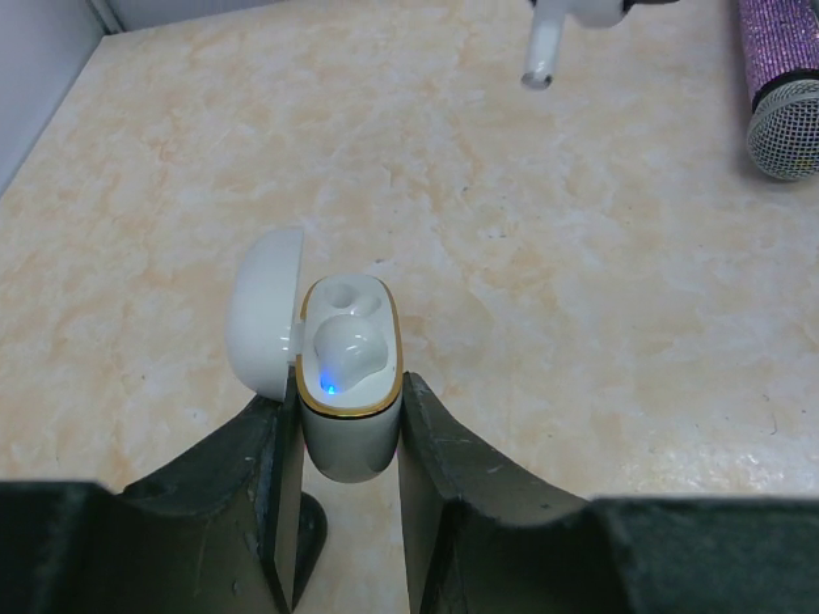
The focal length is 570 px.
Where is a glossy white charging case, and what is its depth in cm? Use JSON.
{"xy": [337, 337], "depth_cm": 11.7}
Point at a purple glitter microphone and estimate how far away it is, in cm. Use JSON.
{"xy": [803, 125], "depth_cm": 31.2}
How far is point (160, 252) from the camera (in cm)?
45.4
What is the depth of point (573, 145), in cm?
40.4
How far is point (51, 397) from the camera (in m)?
0.399
